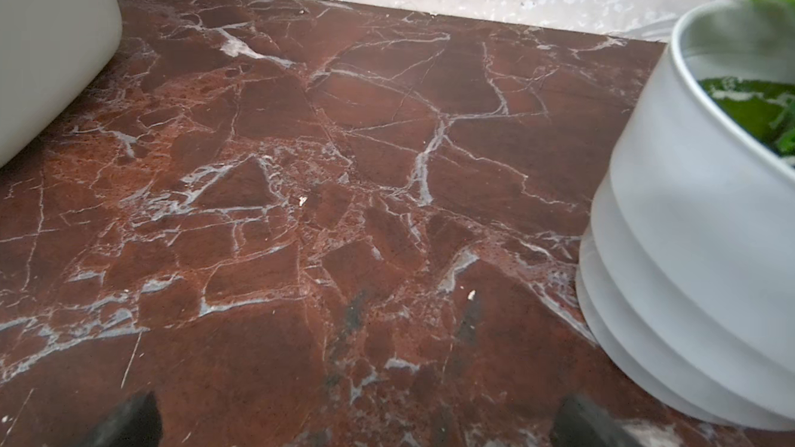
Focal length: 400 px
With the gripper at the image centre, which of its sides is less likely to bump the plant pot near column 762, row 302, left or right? left
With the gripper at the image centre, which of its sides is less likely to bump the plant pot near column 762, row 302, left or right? left
